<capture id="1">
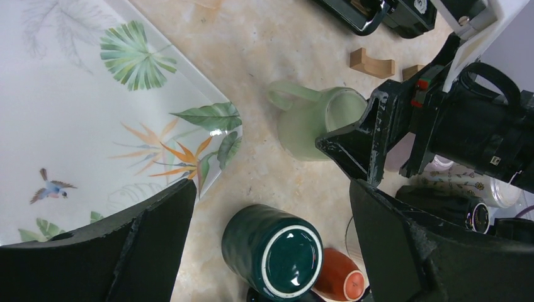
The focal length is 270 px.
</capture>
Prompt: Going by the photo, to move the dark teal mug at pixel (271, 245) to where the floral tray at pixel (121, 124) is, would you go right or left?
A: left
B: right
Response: A

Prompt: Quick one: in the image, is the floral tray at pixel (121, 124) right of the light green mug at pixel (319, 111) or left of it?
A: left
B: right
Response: A

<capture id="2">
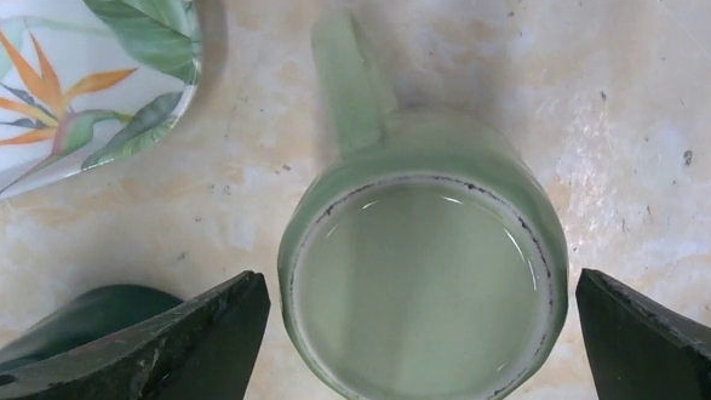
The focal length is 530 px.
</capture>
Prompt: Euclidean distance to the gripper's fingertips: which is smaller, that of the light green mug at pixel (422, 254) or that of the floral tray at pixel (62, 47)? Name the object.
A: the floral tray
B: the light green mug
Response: B

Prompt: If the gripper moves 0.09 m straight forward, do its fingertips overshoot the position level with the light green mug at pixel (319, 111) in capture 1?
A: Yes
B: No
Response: B

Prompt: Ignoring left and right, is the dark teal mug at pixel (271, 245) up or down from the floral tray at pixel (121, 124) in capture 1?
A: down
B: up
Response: A

